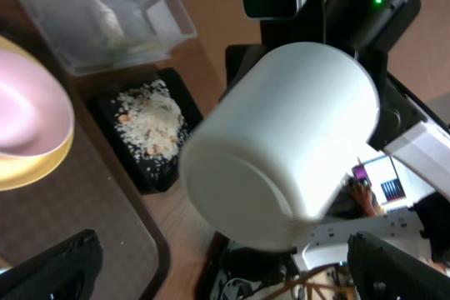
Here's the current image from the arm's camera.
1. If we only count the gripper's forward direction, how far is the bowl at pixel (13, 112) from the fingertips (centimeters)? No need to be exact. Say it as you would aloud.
Twenty-two centimetres.
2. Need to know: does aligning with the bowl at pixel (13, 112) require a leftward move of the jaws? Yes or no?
Yes.
